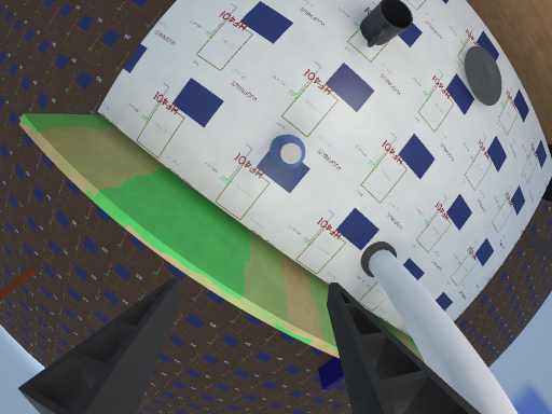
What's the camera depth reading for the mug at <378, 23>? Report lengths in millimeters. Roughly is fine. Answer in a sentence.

From the look of it, the mug at <378, 23> is 343 millimetres from the camera.

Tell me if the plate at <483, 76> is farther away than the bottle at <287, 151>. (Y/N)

Y.

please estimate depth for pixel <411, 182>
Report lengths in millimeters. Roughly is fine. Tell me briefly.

The camera is separated from pixel <411, 182> by 513 millimetres.

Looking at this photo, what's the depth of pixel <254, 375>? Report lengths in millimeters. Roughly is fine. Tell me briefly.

In camera coordinates, pixel <254, 375> has a depth of 1825 millimetres.

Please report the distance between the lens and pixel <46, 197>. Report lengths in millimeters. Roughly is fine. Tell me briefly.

Looking through the camera, pixel <46, 197> is about 1307 millimetres away.

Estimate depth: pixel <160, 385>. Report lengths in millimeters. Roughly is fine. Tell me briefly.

The range from the camera to pixel <160, 385> is 1875 millimetres.

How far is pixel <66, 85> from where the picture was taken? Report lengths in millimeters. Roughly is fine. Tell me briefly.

Pixel <66, 85> has a depth from the camera of 1107 millimetres.

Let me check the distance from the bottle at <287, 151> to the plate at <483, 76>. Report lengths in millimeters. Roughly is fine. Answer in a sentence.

As the crow flies, the bottle at <287, 151> to the plate at <483, 76> is 605 millimetres.

